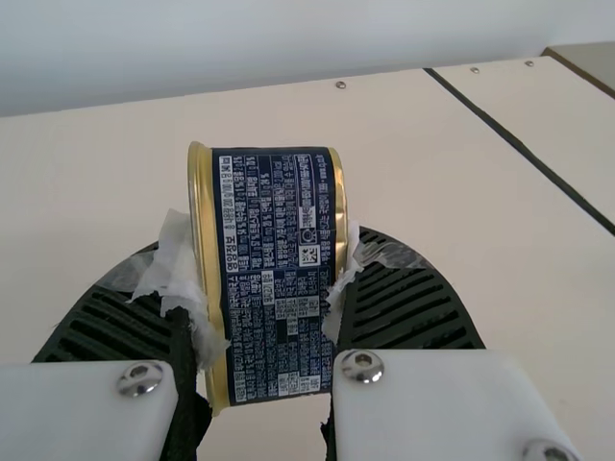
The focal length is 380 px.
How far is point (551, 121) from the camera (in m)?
0.530
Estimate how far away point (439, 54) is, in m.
0.587
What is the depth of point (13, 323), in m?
0.239
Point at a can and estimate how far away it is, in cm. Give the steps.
Pixel: (267, 206)
Opposite edges: (263, 148), (285, 397)
Size in pixels = √((285 − 263)² + (397 − 148)²) = 250 px
Real size ≈ 7.7 cm
Distance from the camera = focal length × real size ÷ size in pixels = 380 × 7.7 ÷ 250 = 11.7 cm
